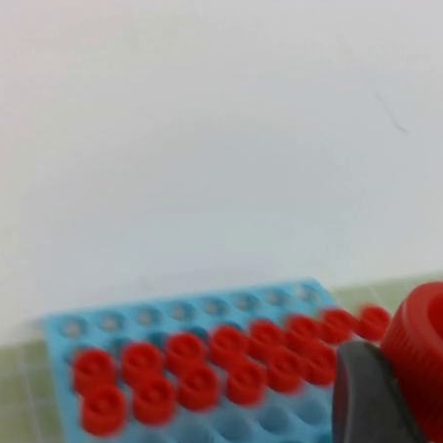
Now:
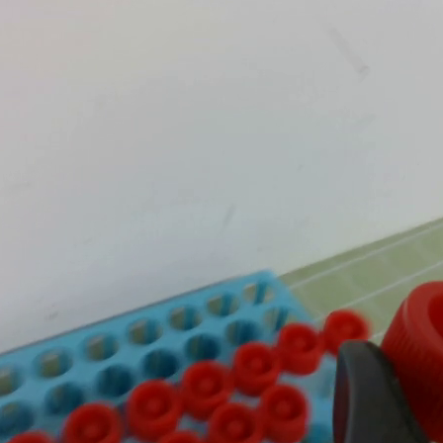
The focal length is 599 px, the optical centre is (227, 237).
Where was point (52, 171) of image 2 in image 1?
[170, 175]
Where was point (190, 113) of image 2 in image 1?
[273, 145]
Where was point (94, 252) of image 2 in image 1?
[186, 242]
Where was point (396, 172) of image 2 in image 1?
[431, 216]
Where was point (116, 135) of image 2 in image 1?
[217, 155]
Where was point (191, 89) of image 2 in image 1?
[276, 128]
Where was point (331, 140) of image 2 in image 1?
[379, 182]
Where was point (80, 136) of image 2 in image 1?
[193, 152]
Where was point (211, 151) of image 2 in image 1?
[284, 177]
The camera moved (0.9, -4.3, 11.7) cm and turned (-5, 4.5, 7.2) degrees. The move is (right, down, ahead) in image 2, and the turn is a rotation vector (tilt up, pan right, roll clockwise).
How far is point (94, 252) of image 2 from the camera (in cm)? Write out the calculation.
Same point in image 1: (186, 242)
Lens distortion: small
With the camera's turn undone = (186, 242) rotated by (5, -4.5, -7.2) degrees = (136, 198)
Disparity in y = 198 - 252 = -54 px
Pixels from centre = 198 - 237 = -39 px
Depth = (focal length × move down - pixels from centre × move ahead) / disparity = (599 × (-4.3) - (-39) × 11.7) / (-54) = (-2575.7 - (-456.3)) / (-54) = -2119.4 / (-54) = 39.2 cm
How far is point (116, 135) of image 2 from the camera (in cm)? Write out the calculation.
Same point in image 1: (217, 155)
Lens distortion: small
With the camera's turn undone = (217, 155) rotated by (5, -4.5, -7.2) degrees = (156, 105)
Disparity in x = 156 - 116 = 40 px
Pixels from centre = 156 - 227 = -71 px
Depth = (focal length × move right - pixels from centre × move ahead) / disparity = (599 × 0.9 - (-71) × 11.7) / 40 = (539.1 - (-830.7)) / 40 = 1369.8 / 40 = 34.2 cm
